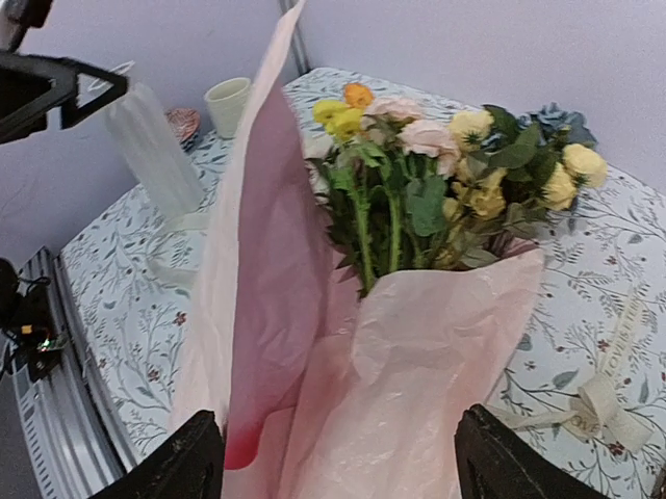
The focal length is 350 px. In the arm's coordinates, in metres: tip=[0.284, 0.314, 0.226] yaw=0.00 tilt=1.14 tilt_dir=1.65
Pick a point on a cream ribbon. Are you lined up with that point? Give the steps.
Cream ribbon: at (597, 410)
Going straight down, the gripper lands at: (384, 468)
Gap right in the picture: about 0.180 m
Gap up in the picture: about 0.011 m
Picture right, in the arm's axes = (cos(yaw), sin(yaw)) = (cos(0.00), sin(0.00)) = (1.000, 0.000)
Picture up, in the arm's axes = (-sin(yaw), cos(yaw)) = (0.000, 1.000)
Move = gap right * picture right + gap up * picture up = 0.180 * (1.000, 0.000) + 0.011 * (0.000, 1.000) = (0.180, 0.011) m
Goal = tip + move = (0.284, 0.314) + (0.180, 0.011) = (0.464, 0.325) m
Distance to move = sqrt(0.180^2 + 0.011^2) = 0.180 m
Lined up (within 0.02 m)? 0.180 >= 0.02, so no
